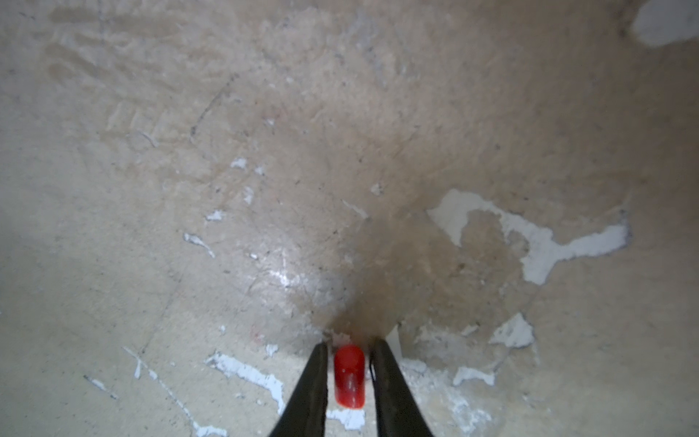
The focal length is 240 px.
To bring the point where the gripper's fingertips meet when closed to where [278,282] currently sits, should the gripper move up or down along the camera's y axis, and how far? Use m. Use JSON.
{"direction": "up", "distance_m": 0.028}

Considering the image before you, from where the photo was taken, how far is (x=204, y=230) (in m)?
0.088

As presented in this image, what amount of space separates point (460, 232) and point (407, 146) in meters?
0.032

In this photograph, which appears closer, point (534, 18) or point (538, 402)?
point (534, 18)

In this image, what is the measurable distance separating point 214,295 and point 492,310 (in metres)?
0.104

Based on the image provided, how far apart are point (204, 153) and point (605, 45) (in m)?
0.120

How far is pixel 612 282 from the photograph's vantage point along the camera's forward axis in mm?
82

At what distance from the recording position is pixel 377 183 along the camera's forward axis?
0.079m

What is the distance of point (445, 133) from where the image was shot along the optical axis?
74 millimetres

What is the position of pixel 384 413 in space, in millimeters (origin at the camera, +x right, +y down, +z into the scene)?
(10, 49, 66)

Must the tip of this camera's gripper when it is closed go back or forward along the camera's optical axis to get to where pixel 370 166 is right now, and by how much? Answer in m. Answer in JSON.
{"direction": "back", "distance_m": 0.017}

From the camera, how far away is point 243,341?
0.326 feet

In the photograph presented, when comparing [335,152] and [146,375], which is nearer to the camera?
[335,152]

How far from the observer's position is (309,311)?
0.307ft

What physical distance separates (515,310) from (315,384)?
7.3 centimetres

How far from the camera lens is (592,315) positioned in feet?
0.282

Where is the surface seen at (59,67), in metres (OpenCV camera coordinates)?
(-0.091, -0.044, 0.077)

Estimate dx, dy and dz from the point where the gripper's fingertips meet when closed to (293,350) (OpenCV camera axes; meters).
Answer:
(-0.023, -0.001, 0.004)

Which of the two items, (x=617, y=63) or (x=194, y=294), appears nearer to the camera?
(x=617, y=63)

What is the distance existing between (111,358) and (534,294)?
0.566ft

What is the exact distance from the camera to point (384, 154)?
0.252 ft

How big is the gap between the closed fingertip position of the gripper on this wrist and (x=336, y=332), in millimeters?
10

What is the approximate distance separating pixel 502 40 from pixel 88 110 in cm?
12.8

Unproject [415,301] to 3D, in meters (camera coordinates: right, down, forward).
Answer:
(0.025, 0.028, 0.089)

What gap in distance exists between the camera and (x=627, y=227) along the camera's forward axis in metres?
0.077
